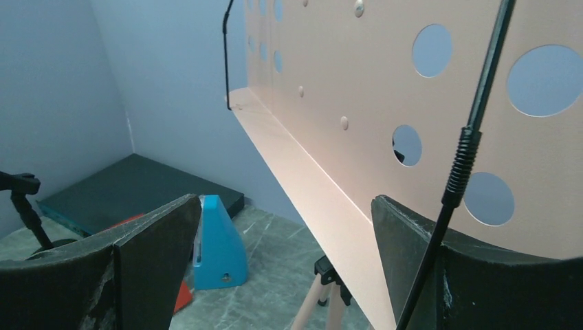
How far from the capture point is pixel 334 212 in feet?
0.661

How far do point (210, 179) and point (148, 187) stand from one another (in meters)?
0.169

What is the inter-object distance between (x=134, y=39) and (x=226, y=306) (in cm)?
70.2

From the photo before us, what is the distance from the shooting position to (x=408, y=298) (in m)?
0.099

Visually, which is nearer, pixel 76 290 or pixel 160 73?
pixel 76 290

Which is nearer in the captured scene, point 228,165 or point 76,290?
point 76,290

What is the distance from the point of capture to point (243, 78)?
0.677 m

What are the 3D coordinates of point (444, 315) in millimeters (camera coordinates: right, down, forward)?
(39, 40, 77)

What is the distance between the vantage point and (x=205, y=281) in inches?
23.80

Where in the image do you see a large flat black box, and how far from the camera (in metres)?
(130,189), 0.814 metres

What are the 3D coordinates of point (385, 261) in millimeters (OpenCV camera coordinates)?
(38, 42, 128)

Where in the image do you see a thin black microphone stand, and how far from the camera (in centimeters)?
(24,206), 57.0 centimeters

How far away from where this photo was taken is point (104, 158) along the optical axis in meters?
0.927

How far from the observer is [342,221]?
0.638ft

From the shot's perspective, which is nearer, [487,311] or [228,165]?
[487,311]

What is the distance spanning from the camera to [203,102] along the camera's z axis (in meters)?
0.767

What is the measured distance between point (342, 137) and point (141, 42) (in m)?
0.770

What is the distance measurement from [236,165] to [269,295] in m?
0.349

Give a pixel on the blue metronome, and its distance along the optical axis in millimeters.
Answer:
[216,240], 568 millimeters

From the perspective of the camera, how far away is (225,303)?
1.932 ft
